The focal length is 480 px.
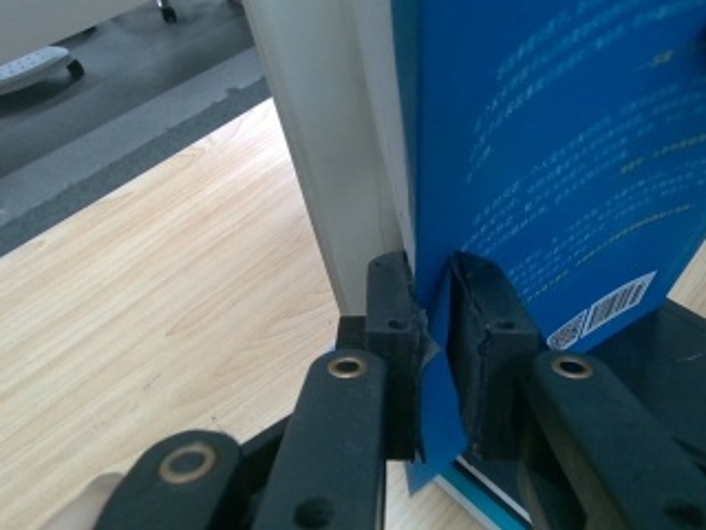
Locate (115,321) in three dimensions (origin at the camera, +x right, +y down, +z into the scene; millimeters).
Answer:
(-183, 44, 382)

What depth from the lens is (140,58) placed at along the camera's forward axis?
71.34 inches

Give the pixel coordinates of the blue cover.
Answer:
(576, 166)

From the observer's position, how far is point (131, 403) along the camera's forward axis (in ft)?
1.112

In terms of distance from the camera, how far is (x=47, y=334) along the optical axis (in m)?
0.382

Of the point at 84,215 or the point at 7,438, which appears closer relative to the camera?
the point at 7,438

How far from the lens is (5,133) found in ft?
5.280

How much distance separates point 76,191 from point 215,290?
1239 mm

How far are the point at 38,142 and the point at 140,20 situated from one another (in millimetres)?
748

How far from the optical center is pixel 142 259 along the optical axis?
0.417m

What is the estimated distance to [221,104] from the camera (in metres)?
1.573

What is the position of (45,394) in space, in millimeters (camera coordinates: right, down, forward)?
(-218, 92, 351)

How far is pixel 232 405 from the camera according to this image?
329 millimetres

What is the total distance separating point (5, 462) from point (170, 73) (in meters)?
1.664

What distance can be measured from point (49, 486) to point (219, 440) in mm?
325

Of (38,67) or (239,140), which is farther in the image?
(38,67)

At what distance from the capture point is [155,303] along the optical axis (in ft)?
1.273

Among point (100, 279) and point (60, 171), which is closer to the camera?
point (100, 279)
